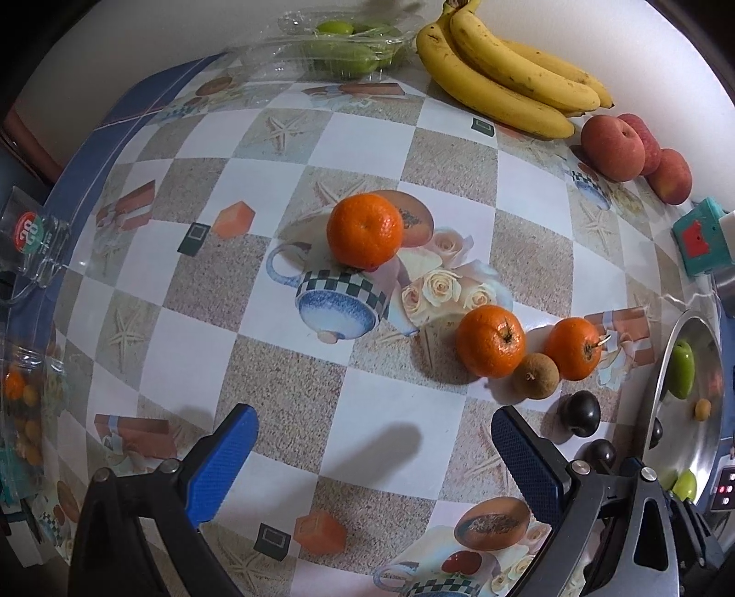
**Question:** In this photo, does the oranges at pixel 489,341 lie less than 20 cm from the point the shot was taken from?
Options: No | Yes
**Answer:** Yes

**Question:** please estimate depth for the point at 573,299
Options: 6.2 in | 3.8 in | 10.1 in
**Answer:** 6.2 in

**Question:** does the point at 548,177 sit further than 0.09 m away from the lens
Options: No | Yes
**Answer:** Yes

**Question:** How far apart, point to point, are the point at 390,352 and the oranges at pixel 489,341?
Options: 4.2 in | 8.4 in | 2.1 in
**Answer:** 2.1 in

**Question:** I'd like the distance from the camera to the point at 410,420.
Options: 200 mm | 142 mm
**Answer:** 142 mm

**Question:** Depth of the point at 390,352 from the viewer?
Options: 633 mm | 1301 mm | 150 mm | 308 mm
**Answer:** 150 mm

